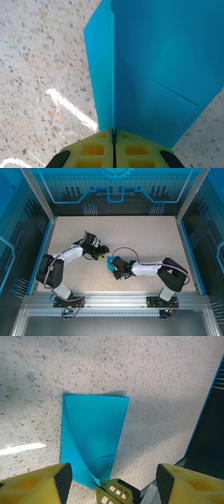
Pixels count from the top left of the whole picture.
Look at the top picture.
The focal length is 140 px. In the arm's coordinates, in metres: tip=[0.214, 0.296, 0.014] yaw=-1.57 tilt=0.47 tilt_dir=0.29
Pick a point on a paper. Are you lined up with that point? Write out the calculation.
Paper: at (157, 63)
Going straight down, the gripper lands at: (115, 133)
Gap right in the image ≈ 0.030 m
Gap up in the image ≈ 0.049 m
Image right, in the arm's axes = (cos(yaw), sin(yaw)) = (cos(-1.57), sin(-1.57)) = (0.001, -1.000)
Image up, in the arm's axes = (-sin(yaw), cos(yaw)) = (1.000, 0.001)
Move = gap right × image right + gap up × image up = 0.030 × (0.001, -1.000) + 0.049 × (1.000, 0.001) = (0.049, -0.030) m
Target = tip + move = (0.214, 0.296) + (0.049, -0.030) = (0.263, 0.266) m
Length of the move = √(0.049² + (-0.030)²) = 0.057 m
Lined up (within 0.02 m)? 0.057 ≥ 0.02, so no
